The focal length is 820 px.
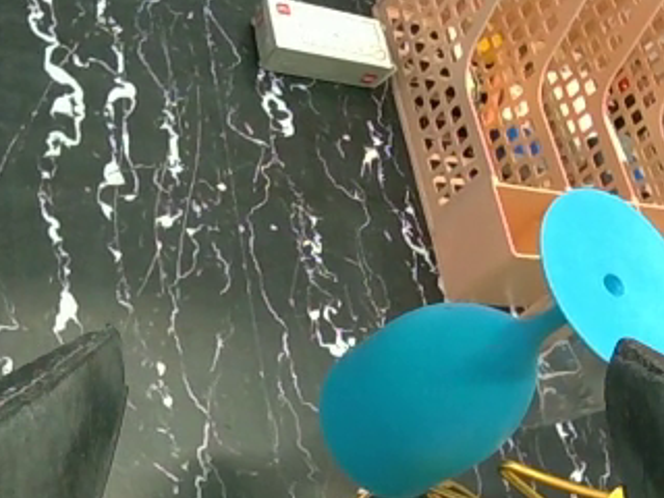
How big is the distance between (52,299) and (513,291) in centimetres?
35.3

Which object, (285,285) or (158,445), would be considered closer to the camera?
(158,445)

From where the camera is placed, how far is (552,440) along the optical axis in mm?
643

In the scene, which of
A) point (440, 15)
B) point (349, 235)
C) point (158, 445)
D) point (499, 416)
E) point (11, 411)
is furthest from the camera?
point (440, 15)

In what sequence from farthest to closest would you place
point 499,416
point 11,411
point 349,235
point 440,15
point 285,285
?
point 440,15 → point 349,235 → point 285,285 → point 499,416 → point 11,411

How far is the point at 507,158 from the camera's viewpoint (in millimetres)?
729

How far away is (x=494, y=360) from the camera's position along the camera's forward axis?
32.8 cm

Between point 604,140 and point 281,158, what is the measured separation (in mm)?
307

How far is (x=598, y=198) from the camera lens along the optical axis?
303mm

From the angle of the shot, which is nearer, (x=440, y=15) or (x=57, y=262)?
(x=57, y=262)

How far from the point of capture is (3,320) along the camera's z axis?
0.488 metres

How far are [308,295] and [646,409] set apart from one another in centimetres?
47.9

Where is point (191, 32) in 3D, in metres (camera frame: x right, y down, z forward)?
(-0.113, -0.176, 0.668)

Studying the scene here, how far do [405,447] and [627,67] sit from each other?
59.7 centimetres

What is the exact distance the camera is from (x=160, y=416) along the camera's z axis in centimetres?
50.5

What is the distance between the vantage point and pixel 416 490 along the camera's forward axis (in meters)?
0.366

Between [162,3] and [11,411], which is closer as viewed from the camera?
[11,411]

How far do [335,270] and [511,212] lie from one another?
15.5cm

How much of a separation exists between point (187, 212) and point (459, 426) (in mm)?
309

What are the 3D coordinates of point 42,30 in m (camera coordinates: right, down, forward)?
(-0.210, -0.159, 0.599)

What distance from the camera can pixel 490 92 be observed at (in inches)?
30.06

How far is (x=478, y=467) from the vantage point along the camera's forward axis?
1.934 ft

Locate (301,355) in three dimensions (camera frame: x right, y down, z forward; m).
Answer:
(-0.020, 0.075, 0.573)
